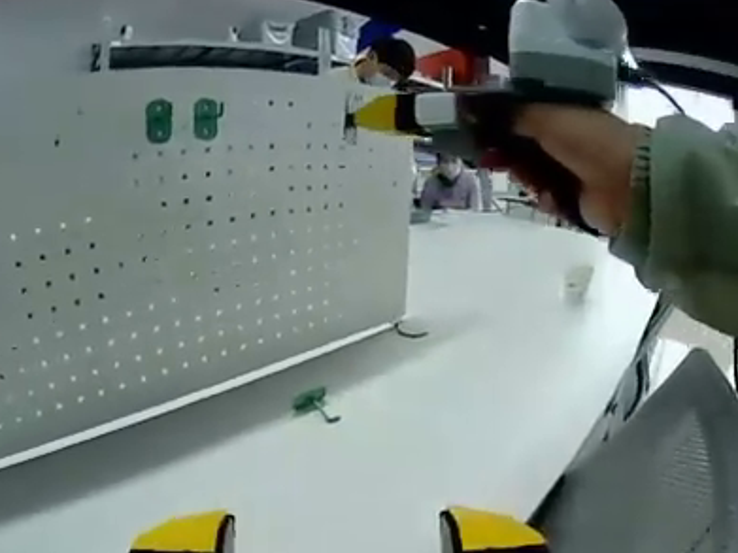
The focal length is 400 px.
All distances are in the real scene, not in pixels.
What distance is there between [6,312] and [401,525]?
1.311 ft

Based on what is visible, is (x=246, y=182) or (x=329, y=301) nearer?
(x=246, y=182)

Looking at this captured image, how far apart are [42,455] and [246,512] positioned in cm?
24.6

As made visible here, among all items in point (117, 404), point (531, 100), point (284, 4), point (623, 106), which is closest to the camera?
point (531, 100)

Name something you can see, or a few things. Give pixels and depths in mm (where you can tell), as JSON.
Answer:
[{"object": "hooks", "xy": [159, 119], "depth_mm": 326}, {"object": "chair", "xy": [704, 508]}, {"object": "pegboard", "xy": [138, 225], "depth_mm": 338}, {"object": "table", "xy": [346, 489], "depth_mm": 309}]

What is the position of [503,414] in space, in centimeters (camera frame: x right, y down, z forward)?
(15.7, 15.4, 42.3)

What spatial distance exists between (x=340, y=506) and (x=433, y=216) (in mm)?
1669

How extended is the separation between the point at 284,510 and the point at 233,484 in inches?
2.23

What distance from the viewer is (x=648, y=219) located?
0.526ft

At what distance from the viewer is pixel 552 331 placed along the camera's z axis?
652 mm

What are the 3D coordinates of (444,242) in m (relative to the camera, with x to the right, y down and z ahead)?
(0.251, -0.116, 1.314)

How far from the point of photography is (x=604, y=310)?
76.2 cm

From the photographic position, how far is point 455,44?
14.210 ft

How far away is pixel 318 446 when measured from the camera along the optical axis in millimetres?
363

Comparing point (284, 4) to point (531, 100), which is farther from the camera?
point (284, 4)

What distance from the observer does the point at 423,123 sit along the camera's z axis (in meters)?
0.23

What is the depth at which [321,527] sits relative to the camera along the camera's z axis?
268 millimetres

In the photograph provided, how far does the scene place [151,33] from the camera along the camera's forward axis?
217.7 cm
